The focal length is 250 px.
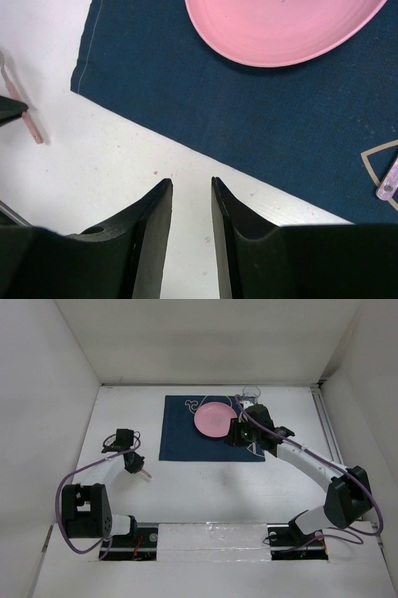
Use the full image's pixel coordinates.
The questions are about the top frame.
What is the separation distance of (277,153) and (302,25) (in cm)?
12.8

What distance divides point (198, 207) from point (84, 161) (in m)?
0.198

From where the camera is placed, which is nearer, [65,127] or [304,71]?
[304,71]

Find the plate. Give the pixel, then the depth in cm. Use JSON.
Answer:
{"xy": [286, 32], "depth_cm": 24.1}

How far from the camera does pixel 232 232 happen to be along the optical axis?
0.069m

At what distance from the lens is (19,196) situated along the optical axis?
0.457 m

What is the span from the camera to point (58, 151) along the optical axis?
1.317 feet

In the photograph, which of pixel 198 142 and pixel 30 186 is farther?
pixel 30 186

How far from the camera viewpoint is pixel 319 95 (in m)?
0.239

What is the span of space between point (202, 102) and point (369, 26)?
0.568 ft

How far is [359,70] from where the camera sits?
22.4 centimetres

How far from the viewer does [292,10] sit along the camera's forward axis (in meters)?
0.238

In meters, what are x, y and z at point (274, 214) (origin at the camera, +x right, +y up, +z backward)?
(0.082, -0.070, -0.270)

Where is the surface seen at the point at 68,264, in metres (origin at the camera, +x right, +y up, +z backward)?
(-0.022, -0.019, -0.041)

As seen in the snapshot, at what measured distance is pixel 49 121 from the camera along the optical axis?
403mm

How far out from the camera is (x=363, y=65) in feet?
0.731

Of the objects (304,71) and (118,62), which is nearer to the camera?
(304,71)

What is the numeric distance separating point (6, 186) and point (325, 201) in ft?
1.802
